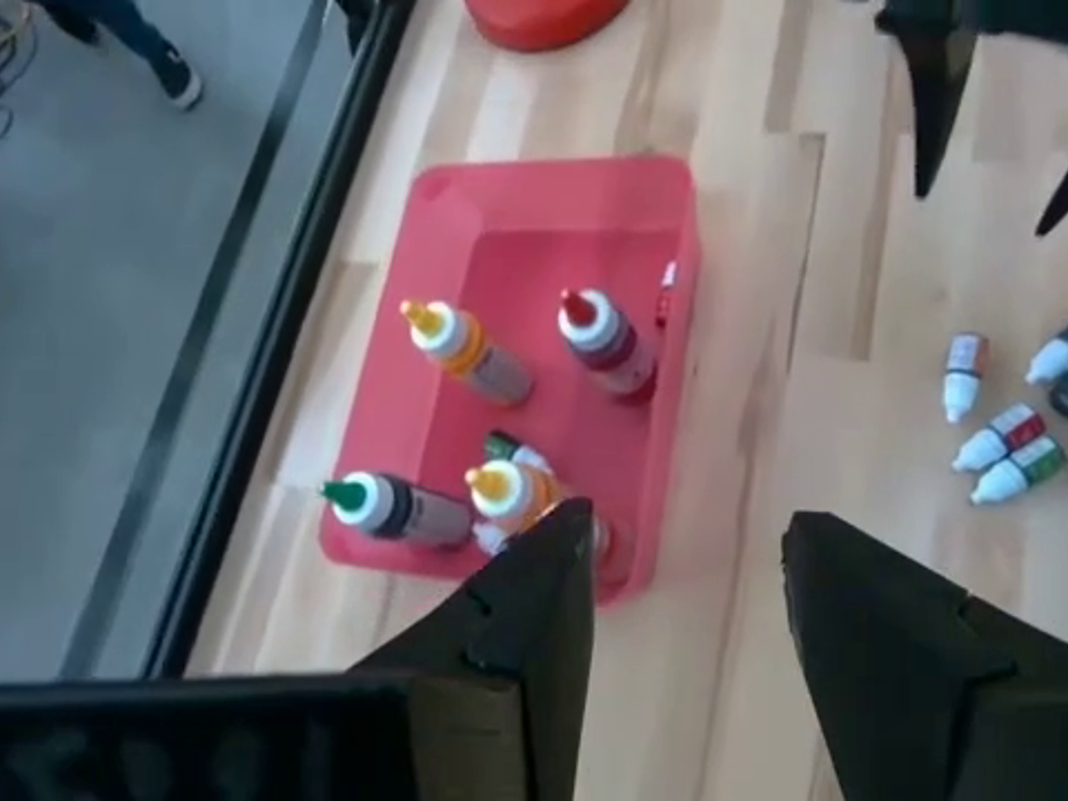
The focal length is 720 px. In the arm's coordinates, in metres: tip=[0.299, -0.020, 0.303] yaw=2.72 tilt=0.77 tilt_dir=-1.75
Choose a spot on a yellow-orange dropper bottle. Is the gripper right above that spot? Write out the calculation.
Yellow-orange dropper bottle: at (450, 337)
Going straight down, the gripper lands at: (782, 655)
Error right in the image ~ -0.155 m
Error up in the image ~ 0.157 m
Image right, in the arm's axes = (cos(yaw), sin(yaw)) = (cos(2.72), sin(2.72)) = (-0.912, 0.409)
Image up, in the arm's axes = (-sin(yaw), cos(yaw)) = (-0.409, -0.912)
Move = error right * image right + error up * image up = -0.155 * (-0.912, 0.409) + 0.157 * (-0.409, -0.912) = (0.077, -0.207) m
Goal = tip + move = (0.299, -0.020) + (0.077, -0.207) = (0.376, -0.227) m
Length of the move = sqrt(0.077**2 + (-0.207)**2) = 0.221 m
Lined up (within 0.02 m)? 0.221 >= 0.02, so no
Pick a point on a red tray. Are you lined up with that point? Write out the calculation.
Red tray: at (523, 230)
Going straight down, the gripper lands at: (782, 655)
Error right in the image ~ -0.154 m
Error up in the image ~ 0.286 m
Image right, in the arm's axes = (cos(yaw), sin(yaw)) = (cos(2.72), sin(2.72)) = (-0.912, 0.409)
Image up, in the arm's axes = (-sin(yaw), cos(yaw)) = (-0.409, -0.912)
Move = error right * image right + error up * image up = -0.154 * (-0.912, 0.409) + 0.286 * (-0.409, -0.912) = (0.023, -0.324) m
Goal = tip + move = (0.299, -0.020) + (0.023, -0.324) = (0.322, -0.344) m
Length of the move = sqrt(0.023**2 + (-0.324)**2) = 0.325 m
Lined up (within 0.02 m)? 0.325 >= 0.02, so no
